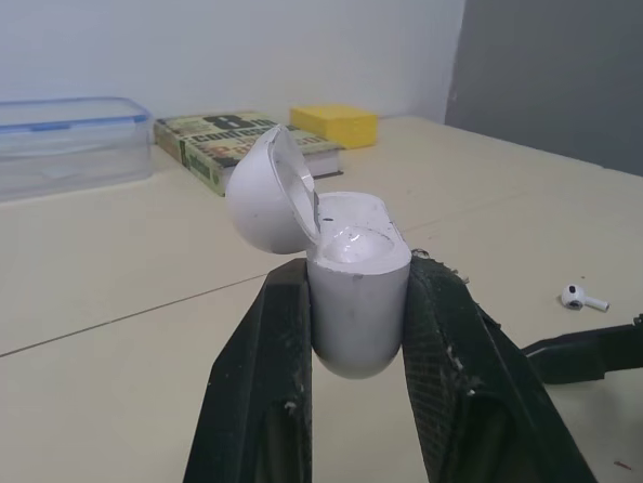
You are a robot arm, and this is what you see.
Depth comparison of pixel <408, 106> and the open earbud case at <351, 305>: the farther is pixel <408, 106>.
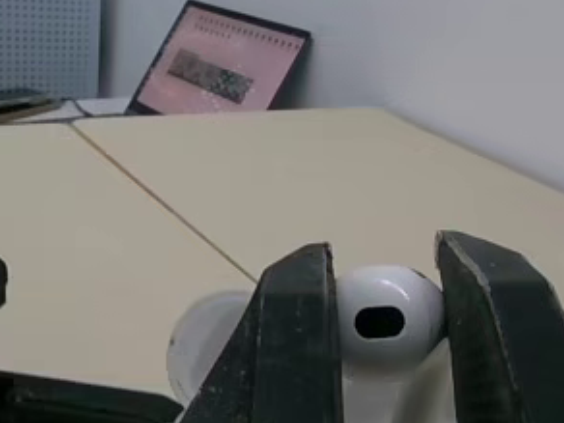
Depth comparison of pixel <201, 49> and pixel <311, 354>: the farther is pixel <201, 49>.
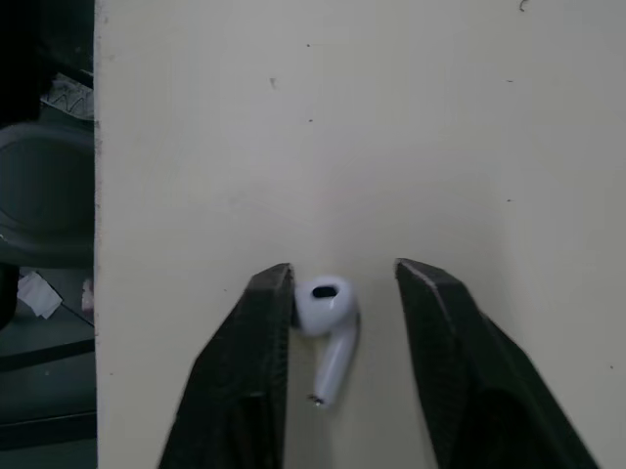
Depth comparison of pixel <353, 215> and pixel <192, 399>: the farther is pixel <353, 215>.
